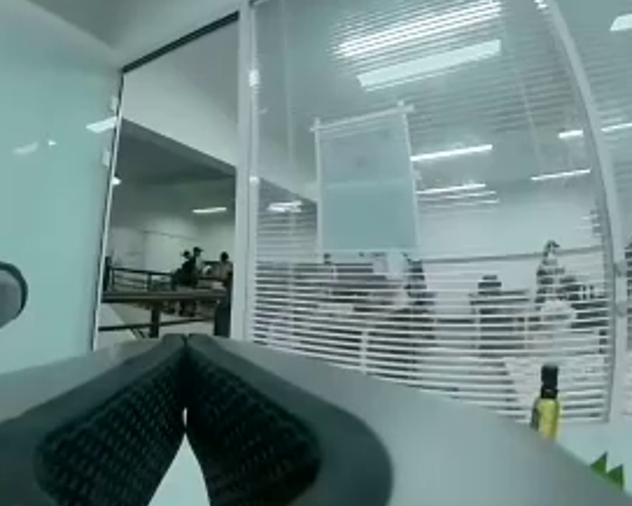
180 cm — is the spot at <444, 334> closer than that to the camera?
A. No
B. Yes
B

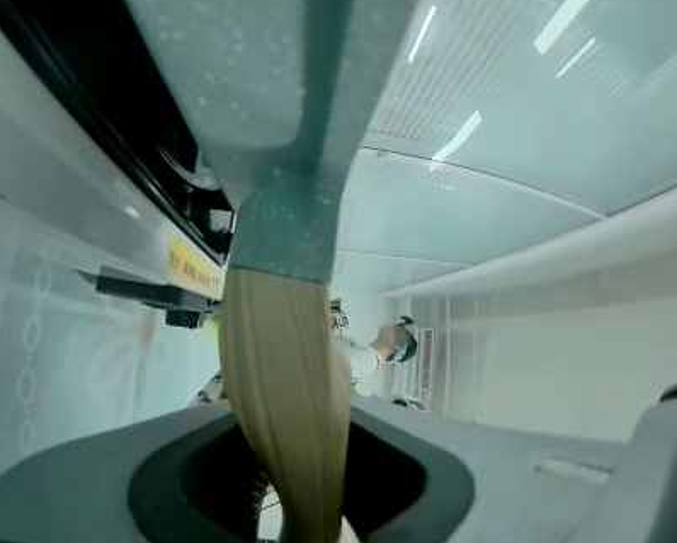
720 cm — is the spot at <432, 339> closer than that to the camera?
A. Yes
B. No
A

